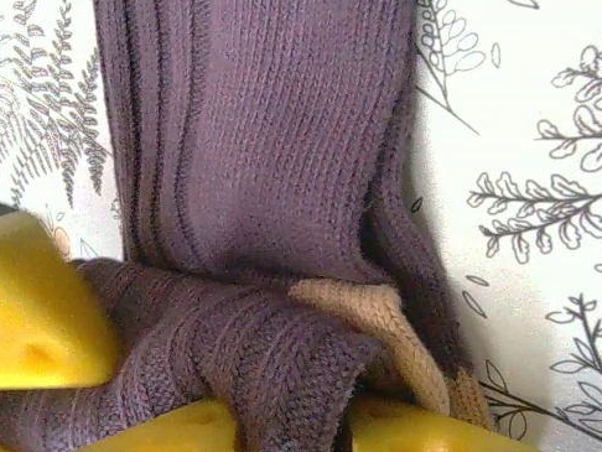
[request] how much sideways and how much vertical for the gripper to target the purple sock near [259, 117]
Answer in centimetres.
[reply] Left by 0.6 centimeters and up by 5.2 centimeters
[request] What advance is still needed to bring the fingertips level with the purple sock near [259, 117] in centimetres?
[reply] 2.2 centimeters
